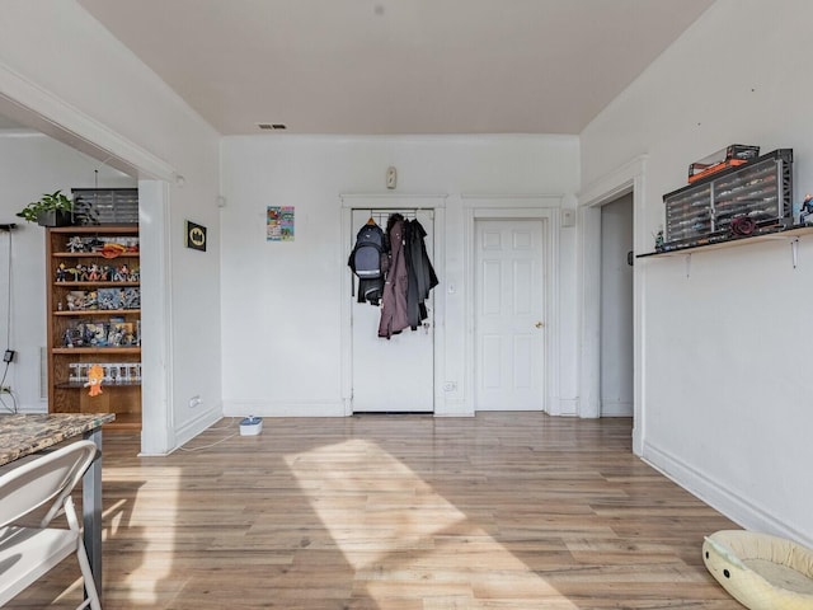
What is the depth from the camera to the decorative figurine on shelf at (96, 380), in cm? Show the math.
Opposite edges: (96, 364), (95, 396)
True span parallel to the image plane ≈ 24.3 cm
Span in pixels = √((96 - 95)² + (396 - 364)²) = 32 px
Focal length ≈ 410 px
Distance = focal length · true span / span in pixels = 410 · 24.3 / 32 = 311.3 cm
